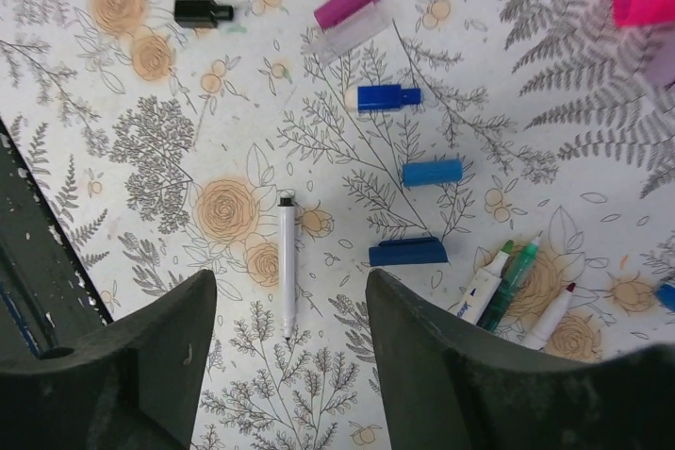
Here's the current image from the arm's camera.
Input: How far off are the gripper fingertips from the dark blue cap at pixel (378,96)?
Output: About 12.1 cm straight-line.
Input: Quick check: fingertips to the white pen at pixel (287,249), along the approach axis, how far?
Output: 6.4 cm more.
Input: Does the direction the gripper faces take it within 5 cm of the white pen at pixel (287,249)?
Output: No
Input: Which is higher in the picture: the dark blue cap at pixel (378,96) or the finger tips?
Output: In the picture, the dark blue cap at pixel (378,96) appears higher than the finger tips.
